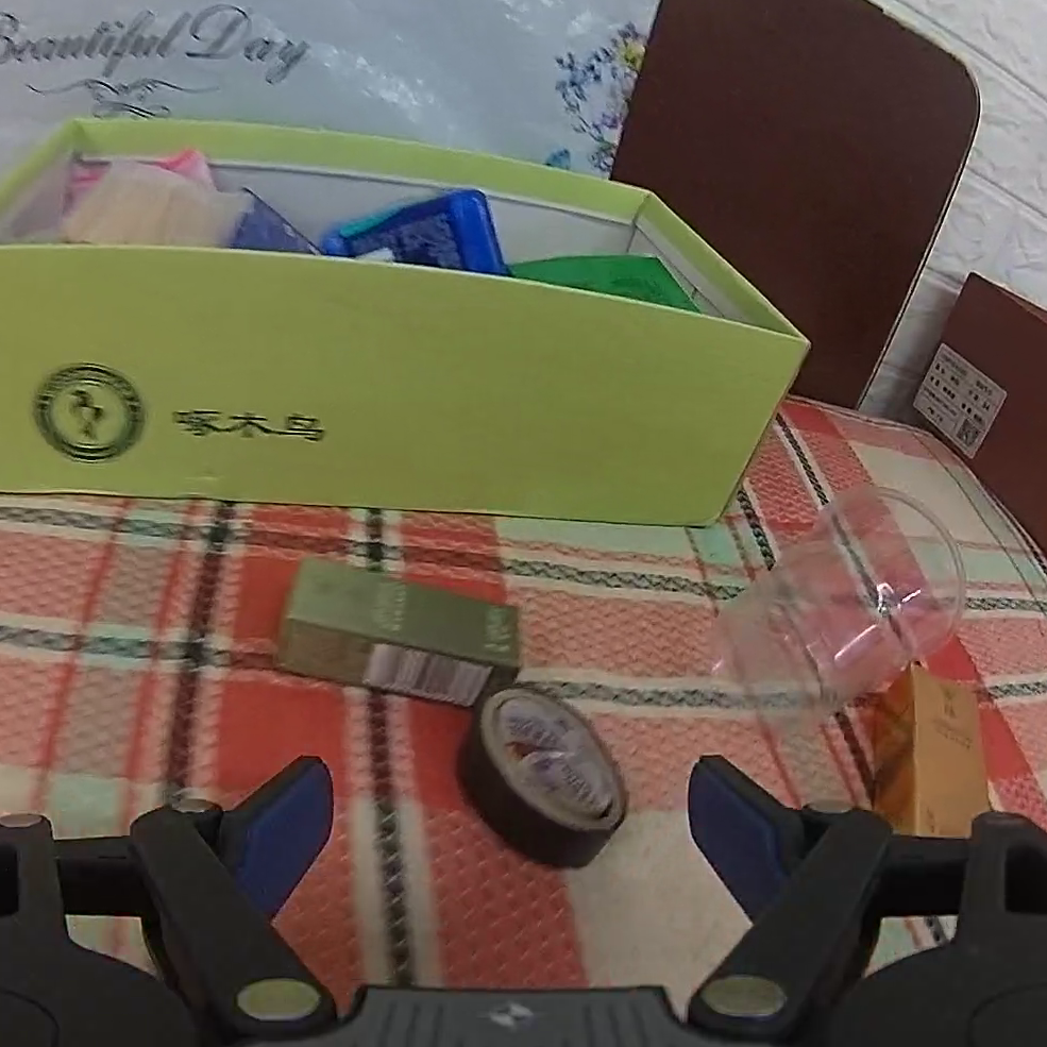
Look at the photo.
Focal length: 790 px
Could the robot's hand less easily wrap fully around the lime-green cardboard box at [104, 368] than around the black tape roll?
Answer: yes
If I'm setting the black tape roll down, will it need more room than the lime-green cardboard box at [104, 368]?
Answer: no
